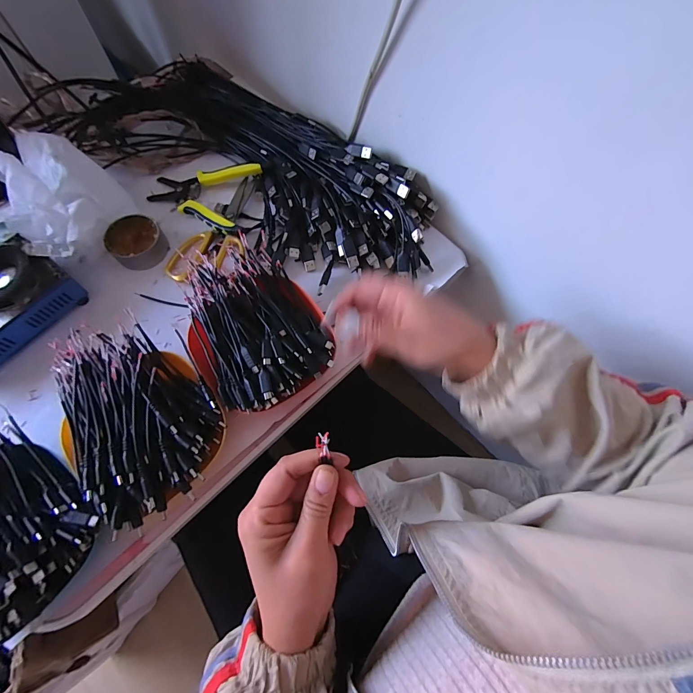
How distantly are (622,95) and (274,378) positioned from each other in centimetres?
35.9

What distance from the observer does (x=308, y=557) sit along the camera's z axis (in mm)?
224

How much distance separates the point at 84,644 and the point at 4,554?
306 mm

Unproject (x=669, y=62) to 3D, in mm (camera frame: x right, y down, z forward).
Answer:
(209, -184, 227)

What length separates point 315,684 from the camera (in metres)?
0.234

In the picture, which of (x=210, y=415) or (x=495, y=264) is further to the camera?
(x=495, y=264)

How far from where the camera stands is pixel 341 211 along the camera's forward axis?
42.9 centimetres

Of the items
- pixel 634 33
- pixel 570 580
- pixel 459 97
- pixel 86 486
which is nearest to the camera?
pixel 570 580

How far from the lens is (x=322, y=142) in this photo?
0.463 metres

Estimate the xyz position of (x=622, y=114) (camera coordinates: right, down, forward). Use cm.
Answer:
(20.9, -17.6, 26.7)

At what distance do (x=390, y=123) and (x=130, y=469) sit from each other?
45.5 cm

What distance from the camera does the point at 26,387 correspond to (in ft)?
1.268

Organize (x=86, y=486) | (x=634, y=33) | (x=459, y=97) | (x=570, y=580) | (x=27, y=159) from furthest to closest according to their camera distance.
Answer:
1. (x=27, y=159)
2. (x=459, y=97)
3. (x=86, y=486)
4. (x=634, y=33)
5. (x=570, y=580)

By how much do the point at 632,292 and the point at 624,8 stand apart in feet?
0.763

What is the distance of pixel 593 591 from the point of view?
182 mm

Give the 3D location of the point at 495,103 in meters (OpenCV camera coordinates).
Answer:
(0.138, -0.225, 0.325)

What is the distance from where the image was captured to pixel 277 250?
433 mm

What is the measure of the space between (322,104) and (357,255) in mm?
243

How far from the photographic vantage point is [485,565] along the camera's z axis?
214 mm

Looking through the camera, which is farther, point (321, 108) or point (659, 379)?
point (321, 108)

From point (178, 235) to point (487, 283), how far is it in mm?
419

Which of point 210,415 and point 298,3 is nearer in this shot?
point 210,415

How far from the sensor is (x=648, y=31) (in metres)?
0.224
